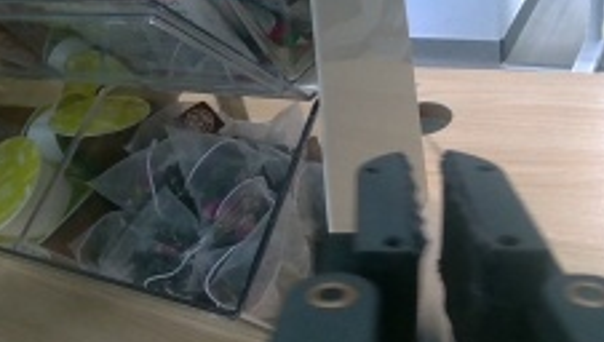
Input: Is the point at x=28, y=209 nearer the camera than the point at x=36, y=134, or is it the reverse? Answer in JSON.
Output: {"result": "point at x=28, y=209"}
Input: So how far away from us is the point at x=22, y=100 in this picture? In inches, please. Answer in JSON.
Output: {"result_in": 15.1}
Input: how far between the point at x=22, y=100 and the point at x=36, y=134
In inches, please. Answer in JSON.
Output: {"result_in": 1.4}
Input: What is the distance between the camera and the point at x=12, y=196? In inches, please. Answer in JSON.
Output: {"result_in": 11.7}
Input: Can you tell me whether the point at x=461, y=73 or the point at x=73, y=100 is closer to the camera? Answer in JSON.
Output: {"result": "point at x=73, y=100"}
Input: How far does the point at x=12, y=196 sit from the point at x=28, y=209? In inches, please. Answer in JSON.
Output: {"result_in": 0.5}
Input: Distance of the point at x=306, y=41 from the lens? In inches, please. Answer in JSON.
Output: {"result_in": 9.1}
